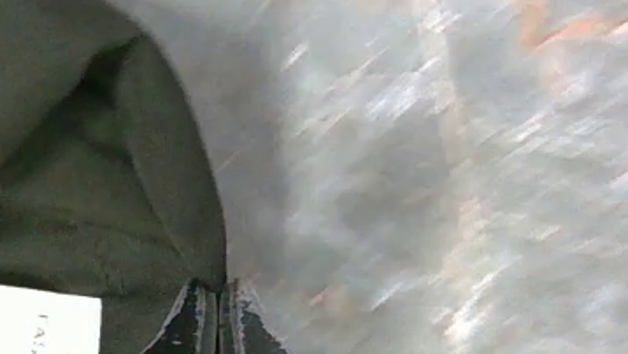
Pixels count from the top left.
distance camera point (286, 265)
164 millimeters
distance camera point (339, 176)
162 millimeters
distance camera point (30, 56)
139 millimeters
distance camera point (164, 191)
150 millimeters
